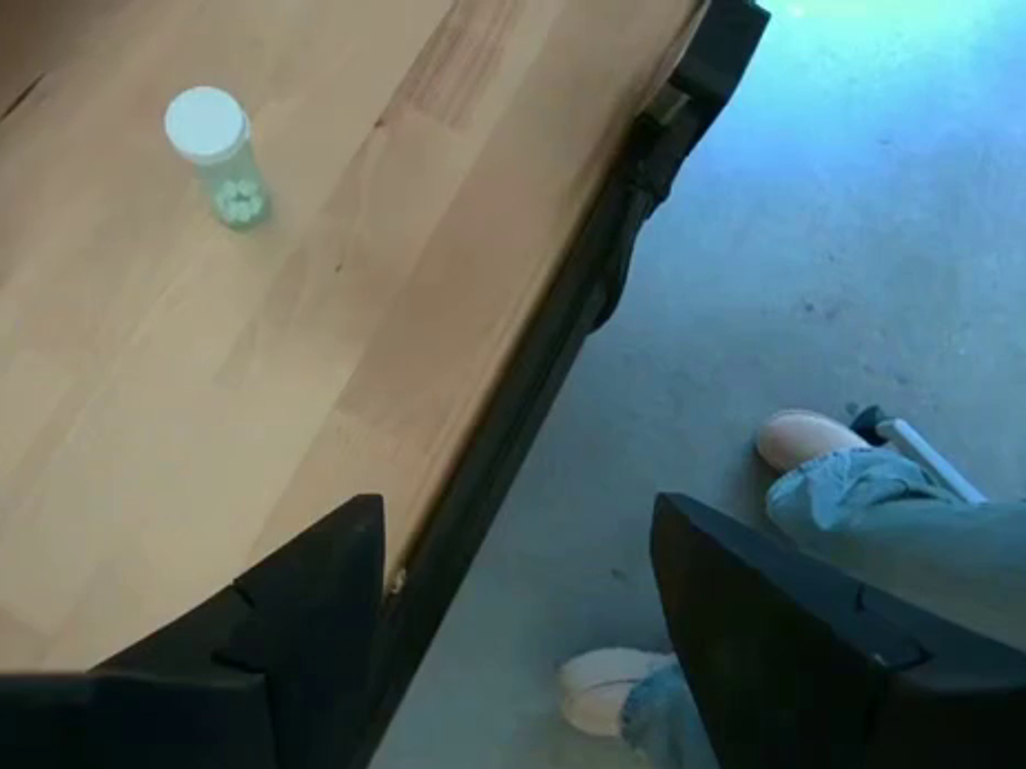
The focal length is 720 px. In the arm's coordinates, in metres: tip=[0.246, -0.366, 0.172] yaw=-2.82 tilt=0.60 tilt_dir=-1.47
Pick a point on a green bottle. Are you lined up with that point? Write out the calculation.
Green bottle: pixel (211, 151)
Going straight down, the gripper lands at: (409, 560)
Offset right in the picture ≈ -0.075 m
Offset up in the picture ≈ 0.133 m
Picture right, in the arm's axes = (cos(yaw), sin(yaw)) = (cos(-2.82), sin(-2.82)) = (-0.949, -0.316)
Picture up, in the arm's axes = (-sin(yaw), cos(yaw)) = (0.316, -0.949)
Move = offset right × picture right + offset up × picture up = -0.075 × (-0.949, -0.316) + 0.133 × (0.316, -0.949) = (0.113, -0.103) m
New position = tip + move = (0.246, -0.366) + (0.113, -0.103) = (0.359, -0.469) m
Distance to move = √(0.113² + (-0.103)²) = 0.153 m
Lined up (within 0.02 m)? 0.153 ≥ 0.02, so no
